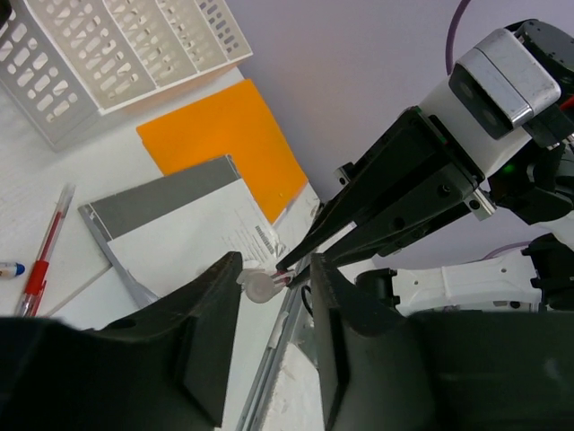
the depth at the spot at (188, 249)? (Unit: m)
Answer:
About 0.430 metres
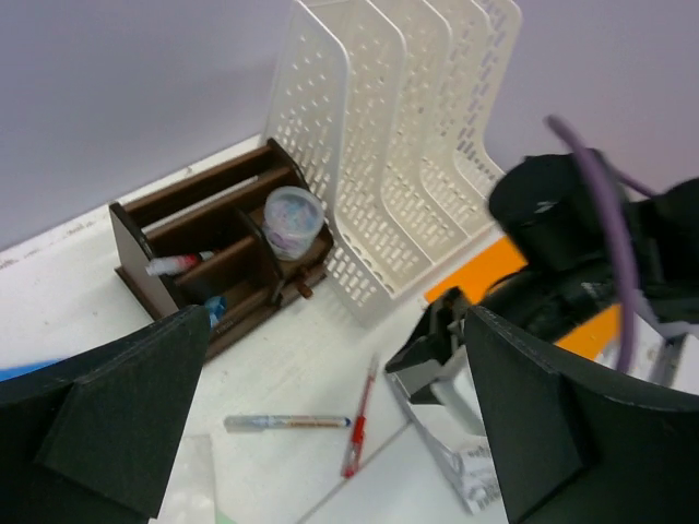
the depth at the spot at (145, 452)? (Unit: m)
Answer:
About 0.105 metres
